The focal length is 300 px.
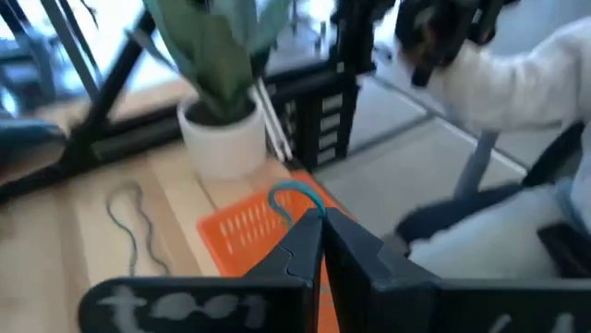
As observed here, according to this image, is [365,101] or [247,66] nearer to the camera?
[247,66]

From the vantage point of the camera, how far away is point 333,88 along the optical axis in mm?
499

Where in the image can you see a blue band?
(307, 191)

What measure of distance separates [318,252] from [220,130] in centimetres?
25.5

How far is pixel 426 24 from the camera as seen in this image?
0.993 feet

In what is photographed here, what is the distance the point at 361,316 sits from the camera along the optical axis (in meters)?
0.067

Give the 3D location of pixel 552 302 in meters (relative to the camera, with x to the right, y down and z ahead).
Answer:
(0.031, 0.016, 0.036)

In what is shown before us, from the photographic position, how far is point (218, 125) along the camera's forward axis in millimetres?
324

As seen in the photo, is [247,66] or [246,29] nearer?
[246,29]

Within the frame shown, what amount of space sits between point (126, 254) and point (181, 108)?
161 mm

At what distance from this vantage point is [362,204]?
48.70 inches

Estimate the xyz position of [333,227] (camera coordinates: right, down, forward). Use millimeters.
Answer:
(11, 17, 88)

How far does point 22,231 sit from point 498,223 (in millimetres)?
666

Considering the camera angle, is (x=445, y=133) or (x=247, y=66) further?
(x=445, y=133)

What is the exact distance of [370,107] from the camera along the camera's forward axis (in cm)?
177.1

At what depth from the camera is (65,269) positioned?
0.274 metres

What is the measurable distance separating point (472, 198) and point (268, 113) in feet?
1.666

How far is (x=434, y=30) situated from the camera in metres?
0.307
